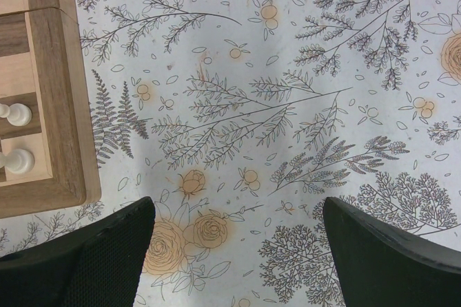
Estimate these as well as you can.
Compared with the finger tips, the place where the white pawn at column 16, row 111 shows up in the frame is higher.
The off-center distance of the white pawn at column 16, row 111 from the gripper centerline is 15.4 cm to the left.
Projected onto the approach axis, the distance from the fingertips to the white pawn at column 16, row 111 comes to 7.8 cm.
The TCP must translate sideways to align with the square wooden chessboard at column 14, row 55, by 16.3 cm to the left.
